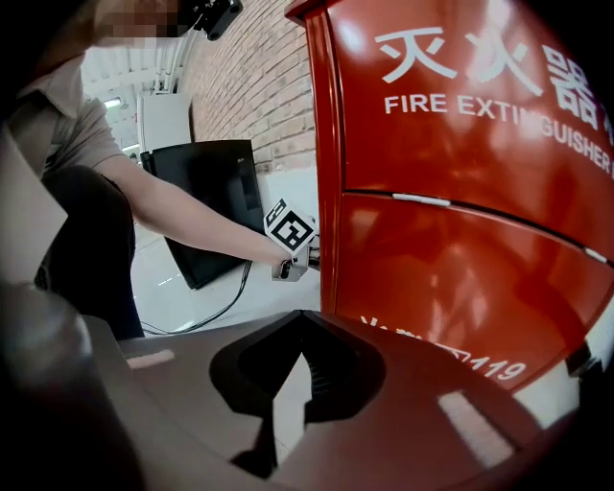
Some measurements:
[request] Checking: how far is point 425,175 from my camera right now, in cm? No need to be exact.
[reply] 7 centimetres.
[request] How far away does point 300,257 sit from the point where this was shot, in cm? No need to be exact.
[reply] 26 centimetres.
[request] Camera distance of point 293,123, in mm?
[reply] 402 millimetres.
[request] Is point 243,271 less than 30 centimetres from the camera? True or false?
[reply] False.
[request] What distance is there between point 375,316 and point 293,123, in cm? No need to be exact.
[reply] 56 centimetres.
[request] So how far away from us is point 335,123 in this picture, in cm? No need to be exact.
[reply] 9 centimetres.
